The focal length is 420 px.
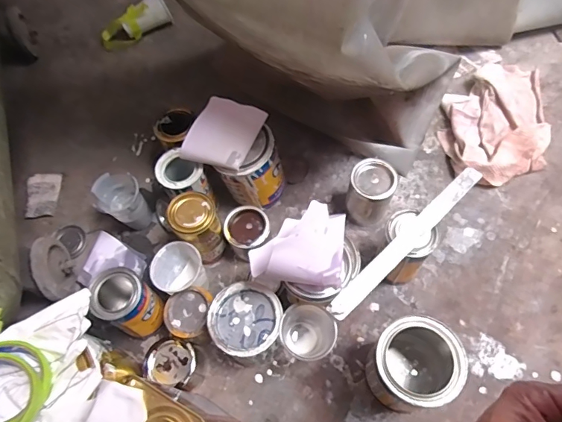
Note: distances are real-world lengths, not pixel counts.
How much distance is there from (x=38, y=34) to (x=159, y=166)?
57.5 centimetres

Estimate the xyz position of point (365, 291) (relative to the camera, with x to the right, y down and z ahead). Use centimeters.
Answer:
(11.1, 10.5, 55.5)

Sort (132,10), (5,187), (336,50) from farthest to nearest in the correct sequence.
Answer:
(132,10) > (5,187) > (336,50)

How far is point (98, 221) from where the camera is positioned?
0.809 meters

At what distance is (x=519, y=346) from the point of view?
64.7cm

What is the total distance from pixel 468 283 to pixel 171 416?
0.512m

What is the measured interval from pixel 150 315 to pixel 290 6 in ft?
1.535

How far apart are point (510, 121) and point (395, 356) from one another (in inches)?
19.81

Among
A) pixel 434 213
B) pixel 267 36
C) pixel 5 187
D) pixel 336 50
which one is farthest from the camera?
pixel 434 213

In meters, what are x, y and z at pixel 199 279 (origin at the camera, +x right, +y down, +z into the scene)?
(-0.127, 0.106, 0.660)

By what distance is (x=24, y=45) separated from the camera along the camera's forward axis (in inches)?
38.35

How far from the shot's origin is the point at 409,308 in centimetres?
68.7

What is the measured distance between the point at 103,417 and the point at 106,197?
419 millimetres

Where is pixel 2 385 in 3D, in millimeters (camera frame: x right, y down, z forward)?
(-298, 187, 455)

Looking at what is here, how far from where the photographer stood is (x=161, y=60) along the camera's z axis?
38.85 inches

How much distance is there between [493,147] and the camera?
2.595 ft

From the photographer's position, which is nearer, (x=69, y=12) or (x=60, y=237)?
(x=60, y=237)

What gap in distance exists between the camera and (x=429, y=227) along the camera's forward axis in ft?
1.962

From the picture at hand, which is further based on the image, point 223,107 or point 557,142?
point 557,142

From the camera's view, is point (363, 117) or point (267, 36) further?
point (363, 117)

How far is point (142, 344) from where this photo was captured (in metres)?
0.698

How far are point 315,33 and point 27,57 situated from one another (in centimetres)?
87.0

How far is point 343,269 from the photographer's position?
22.40 inches
